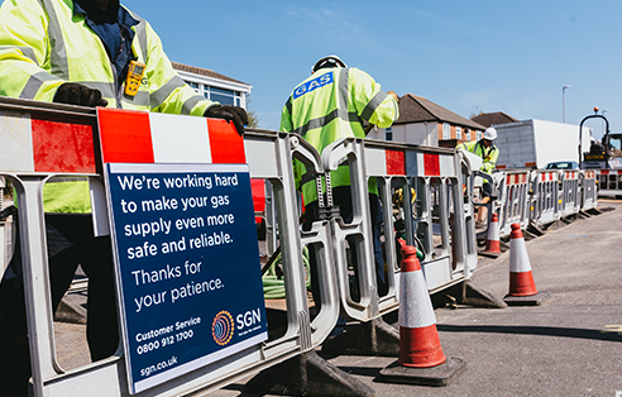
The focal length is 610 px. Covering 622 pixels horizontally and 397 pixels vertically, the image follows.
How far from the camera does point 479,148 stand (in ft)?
38.2

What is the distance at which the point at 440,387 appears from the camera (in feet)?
11.4

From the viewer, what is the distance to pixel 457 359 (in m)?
3.80

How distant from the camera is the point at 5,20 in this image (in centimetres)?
248

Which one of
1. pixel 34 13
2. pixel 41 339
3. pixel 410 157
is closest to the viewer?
pixel 41 339

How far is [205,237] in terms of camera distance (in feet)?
9.09

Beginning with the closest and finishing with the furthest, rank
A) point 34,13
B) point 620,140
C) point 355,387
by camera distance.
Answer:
point 34,13 → point 355,387 → point 620,140

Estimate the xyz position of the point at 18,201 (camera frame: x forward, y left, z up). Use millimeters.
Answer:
(2130, 1030, -11)

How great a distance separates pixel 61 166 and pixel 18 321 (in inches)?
25.7

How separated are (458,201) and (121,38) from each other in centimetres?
352

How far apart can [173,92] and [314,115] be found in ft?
5.33

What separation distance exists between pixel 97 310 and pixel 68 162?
80 centimetres

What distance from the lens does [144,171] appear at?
250 cm

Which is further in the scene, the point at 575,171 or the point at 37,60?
the point at 575,171

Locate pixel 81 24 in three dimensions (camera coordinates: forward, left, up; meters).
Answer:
(2.72, 1.04, 0.79)

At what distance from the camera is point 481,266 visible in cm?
820

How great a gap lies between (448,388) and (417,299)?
1.75 feet

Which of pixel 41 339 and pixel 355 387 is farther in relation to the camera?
pixel 355 387

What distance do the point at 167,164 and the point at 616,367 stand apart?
2846mm

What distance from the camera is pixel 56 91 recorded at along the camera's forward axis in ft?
7.77

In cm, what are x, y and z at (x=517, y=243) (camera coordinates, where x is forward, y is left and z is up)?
(587, -200, -43)

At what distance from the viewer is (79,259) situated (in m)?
2.64

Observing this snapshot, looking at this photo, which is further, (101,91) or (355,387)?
(355,387)
